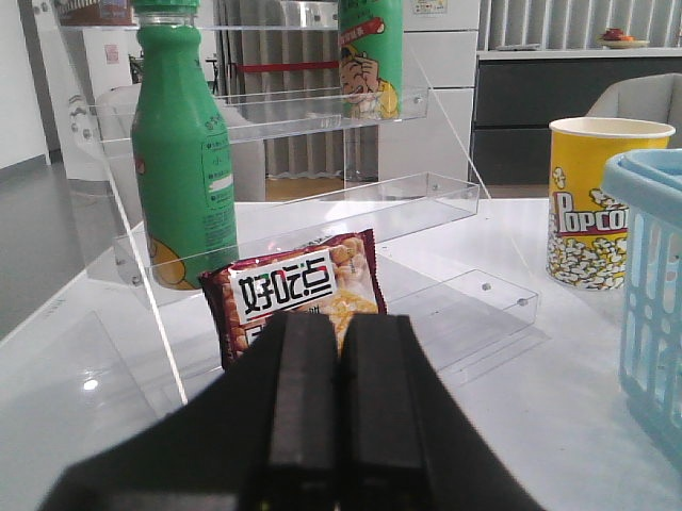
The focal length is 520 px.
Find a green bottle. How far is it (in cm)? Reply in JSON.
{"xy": [183, 160], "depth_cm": 35.1}
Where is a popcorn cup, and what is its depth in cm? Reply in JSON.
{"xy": [591, 203], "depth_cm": 54.9}
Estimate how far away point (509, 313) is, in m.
0.543
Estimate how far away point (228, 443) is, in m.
0.069
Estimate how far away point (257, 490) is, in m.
0.066
